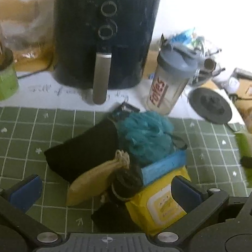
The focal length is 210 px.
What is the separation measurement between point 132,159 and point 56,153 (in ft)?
0.42

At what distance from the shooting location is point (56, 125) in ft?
1.42

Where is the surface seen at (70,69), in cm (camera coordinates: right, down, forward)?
(-12.9, -13.5, 45.7)

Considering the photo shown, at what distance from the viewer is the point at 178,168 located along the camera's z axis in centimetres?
37.6

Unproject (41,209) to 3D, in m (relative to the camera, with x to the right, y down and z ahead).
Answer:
(-0.147, 0.148, 0.317)

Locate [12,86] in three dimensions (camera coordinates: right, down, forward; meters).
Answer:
(-0.274, -0.099, 0.436)

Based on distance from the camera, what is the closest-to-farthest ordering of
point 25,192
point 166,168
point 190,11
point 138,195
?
point 25,192
point 138,195
point 166,168
point 190,11

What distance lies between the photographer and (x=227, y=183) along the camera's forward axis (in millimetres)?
425

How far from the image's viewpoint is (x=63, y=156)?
0.30 meters

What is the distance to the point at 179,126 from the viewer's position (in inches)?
19.78

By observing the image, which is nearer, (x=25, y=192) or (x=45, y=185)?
(x=25, y=192)

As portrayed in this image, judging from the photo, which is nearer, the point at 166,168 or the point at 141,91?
the point at 166,168

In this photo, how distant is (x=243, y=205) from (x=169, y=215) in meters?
0.27

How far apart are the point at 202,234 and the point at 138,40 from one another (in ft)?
1.42

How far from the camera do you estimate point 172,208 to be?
0.33 meters

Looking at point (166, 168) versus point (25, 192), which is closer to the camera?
point (25, 192)

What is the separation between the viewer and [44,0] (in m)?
0.59

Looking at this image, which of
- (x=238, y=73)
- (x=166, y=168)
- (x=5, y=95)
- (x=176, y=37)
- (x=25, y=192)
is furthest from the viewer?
(x=238, y=73)

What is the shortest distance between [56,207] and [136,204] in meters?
0.14

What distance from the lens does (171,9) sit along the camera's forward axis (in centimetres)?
66.6

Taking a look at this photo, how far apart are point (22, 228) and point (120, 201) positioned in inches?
11.58

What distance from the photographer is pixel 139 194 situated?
1.071 feet

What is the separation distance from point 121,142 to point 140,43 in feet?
0.76
